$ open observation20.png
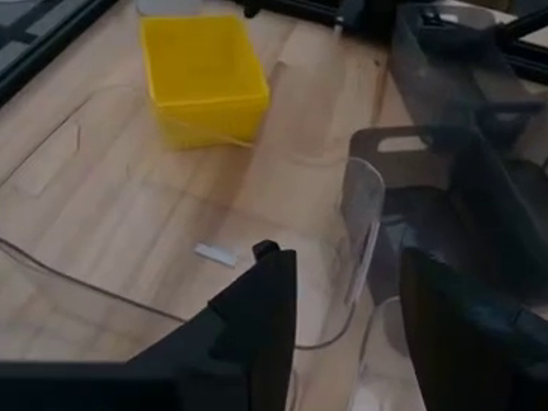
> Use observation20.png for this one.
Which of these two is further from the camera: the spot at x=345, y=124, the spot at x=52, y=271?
spot at x=345, y=124
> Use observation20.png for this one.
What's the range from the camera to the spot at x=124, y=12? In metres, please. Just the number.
0.675
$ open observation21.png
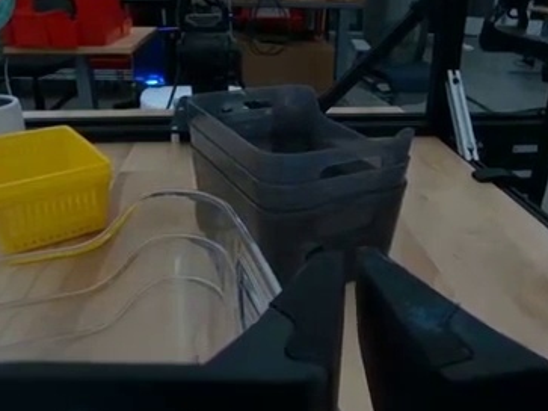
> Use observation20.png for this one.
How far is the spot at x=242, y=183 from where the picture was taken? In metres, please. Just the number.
0.504
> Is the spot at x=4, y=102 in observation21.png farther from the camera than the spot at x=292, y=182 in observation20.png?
Yes
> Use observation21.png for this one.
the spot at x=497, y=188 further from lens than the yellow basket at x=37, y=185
Yes
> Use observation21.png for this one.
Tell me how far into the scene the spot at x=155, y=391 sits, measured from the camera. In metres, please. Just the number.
0.035
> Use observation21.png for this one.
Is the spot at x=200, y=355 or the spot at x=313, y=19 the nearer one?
spot at x=200, y=355
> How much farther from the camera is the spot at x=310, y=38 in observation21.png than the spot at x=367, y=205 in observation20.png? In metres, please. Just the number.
2.390
